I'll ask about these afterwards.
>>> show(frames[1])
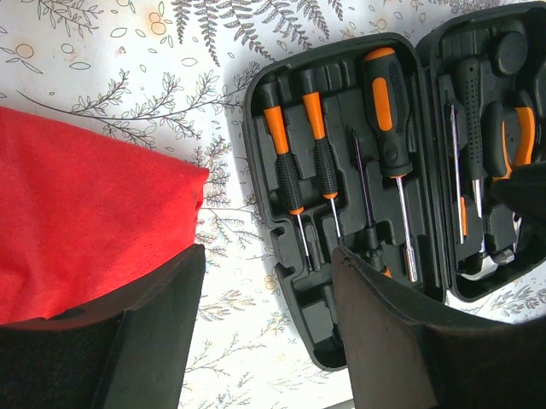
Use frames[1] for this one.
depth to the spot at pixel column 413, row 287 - 0.306 m
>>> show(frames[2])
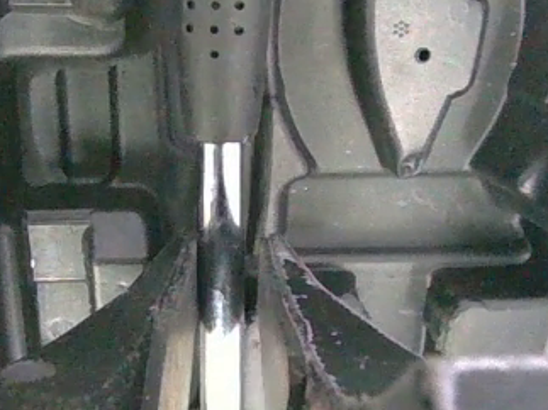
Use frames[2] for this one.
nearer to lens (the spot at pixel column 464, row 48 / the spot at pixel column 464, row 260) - The spot at pixel column 464, row 48
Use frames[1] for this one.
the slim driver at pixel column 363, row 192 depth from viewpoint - 0.263 m
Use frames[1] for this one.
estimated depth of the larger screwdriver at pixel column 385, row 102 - 0.243 m
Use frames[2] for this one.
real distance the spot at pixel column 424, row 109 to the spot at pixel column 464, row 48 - 0.014 m
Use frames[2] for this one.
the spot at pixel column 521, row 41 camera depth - 0.145 m
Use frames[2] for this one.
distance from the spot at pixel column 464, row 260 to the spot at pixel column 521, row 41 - 0.052 m
